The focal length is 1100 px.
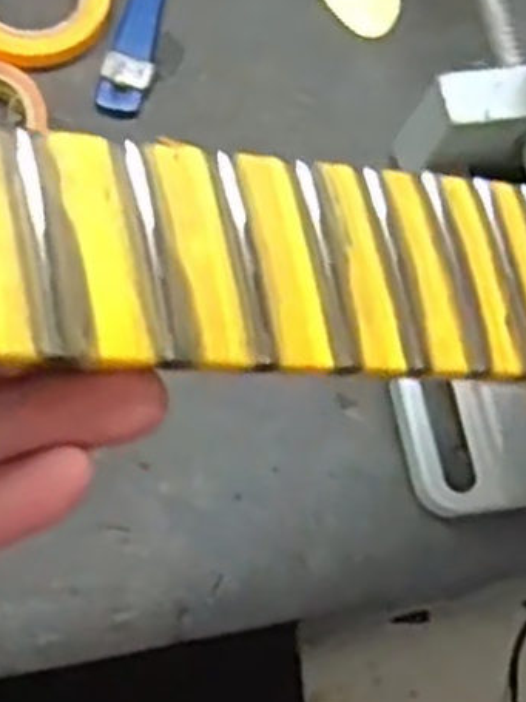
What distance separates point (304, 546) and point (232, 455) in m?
0.038

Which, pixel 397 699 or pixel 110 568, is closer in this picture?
pixel 110 568

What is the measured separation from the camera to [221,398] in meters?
0.369

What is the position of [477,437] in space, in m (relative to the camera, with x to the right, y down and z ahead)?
(0.067, 0.027, 0.362)

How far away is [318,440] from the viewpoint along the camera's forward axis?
0.373m

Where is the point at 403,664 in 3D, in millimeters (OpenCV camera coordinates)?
(134, 305, 1100)

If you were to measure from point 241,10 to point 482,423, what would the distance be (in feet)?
0.601

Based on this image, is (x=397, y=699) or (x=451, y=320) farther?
(x=397, y=699)

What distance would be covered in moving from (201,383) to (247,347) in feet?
0.489

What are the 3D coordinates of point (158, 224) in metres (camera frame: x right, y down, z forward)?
(-0.021, -0.025, 0.218)

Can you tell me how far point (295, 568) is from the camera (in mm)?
361

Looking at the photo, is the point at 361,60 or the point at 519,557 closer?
the point at 519,557

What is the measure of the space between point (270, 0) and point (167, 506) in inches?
7.90

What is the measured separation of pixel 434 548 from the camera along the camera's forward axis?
1.197ft

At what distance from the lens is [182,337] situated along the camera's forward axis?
0.699ft

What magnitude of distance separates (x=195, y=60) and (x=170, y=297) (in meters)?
0.223

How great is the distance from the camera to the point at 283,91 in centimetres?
41.4

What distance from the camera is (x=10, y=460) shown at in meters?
0.210

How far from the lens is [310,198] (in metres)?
0.247

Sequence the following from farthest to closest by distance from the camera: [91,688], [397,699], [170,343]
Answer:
[397,699] → [91,688] → [170,343]

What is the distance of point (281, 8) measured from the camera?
1.399 feet

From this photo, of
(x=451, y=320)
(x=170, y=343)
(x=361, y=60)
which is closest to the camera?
(x=170, y=343)
